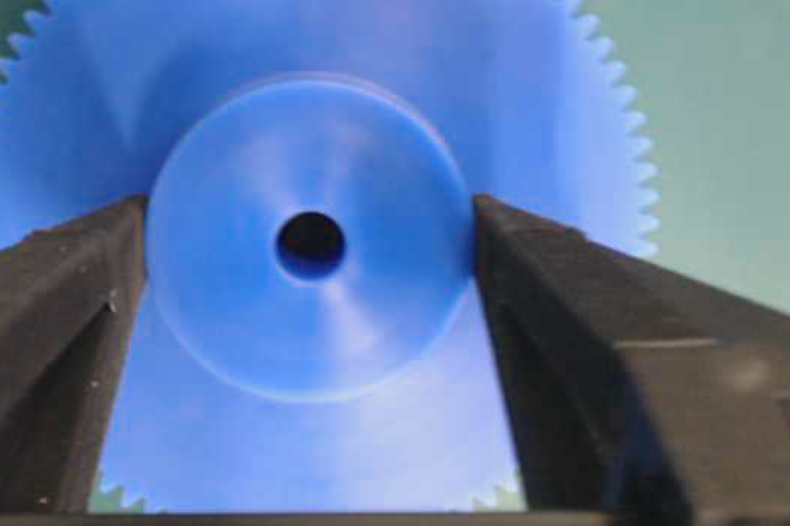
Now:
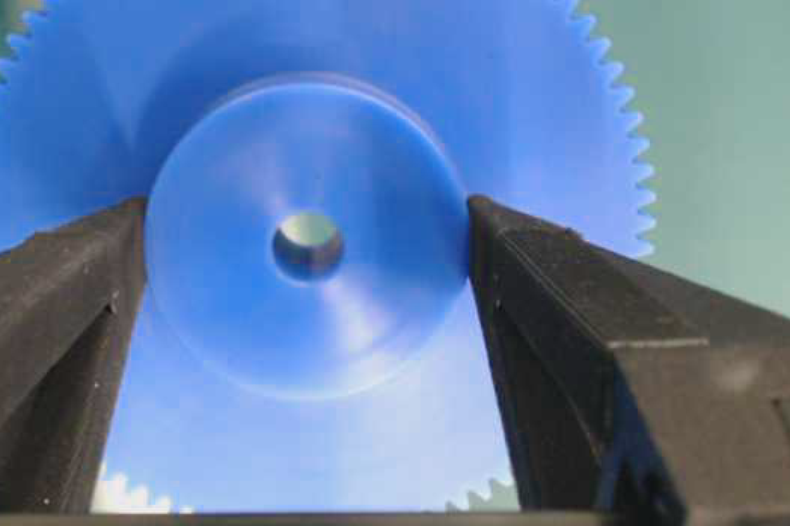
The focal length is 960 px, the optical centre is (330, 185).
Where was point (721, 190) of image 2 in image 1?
hidden
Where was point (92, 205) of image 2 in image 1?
moved
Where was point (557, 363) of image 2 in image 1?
on the gripper
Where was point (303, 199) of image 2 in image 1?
moved
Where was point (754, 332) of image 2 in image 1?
on the gripper
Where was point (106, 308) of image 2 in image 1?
on the gripper
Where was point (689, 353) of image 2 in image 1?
on the gripper
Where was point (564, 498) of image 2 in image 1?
on the gripper
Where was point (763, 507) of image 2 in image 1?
on the gripper
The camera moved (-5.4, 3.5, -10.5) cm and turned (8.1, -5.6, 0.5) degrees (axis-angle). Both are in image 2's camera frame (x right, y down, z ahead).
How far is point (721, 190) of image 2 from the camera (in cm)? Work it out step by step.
Same point in image 1: hidden, so can't triangulate
Depth by eye: about 27.3 cm
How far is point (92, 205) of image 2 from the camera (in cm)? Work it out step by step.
Same point in image 1: it moved, so can't triangulate
Depth by eye: about 16.8 cm
